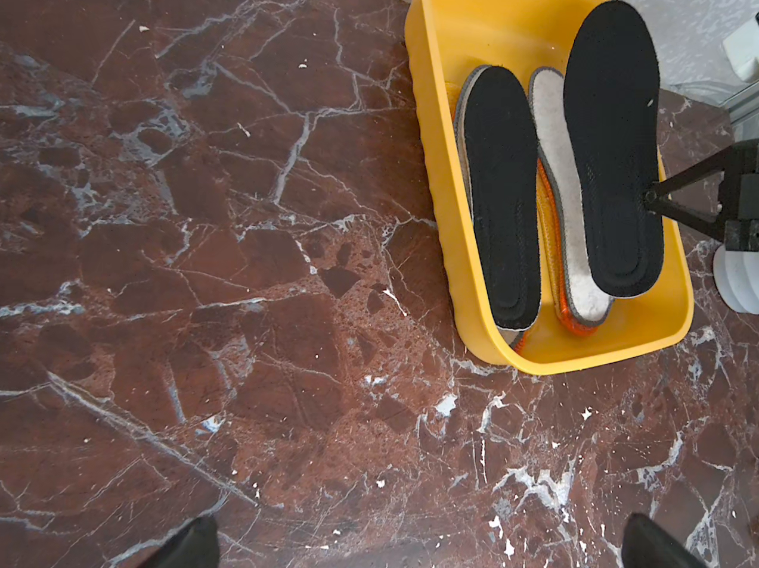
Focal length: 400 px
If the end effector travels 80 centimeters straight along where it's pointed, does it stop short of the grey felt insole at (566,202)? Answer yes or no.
No
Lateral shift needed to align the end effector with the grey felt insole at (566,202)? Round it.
Around 14 centimeters to the right.
